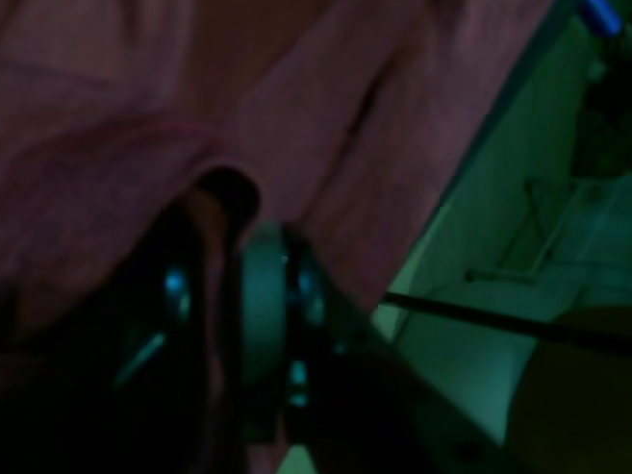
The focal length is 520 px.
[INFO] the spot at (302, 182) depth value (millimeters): 207
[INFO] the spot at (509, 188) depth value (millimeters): 2007
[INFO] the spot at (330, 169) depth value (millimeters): 218
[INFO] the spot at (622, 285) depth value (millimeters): 1995
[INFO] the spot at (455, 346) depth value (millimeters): 1370
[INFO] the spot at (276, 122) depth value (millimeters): 195
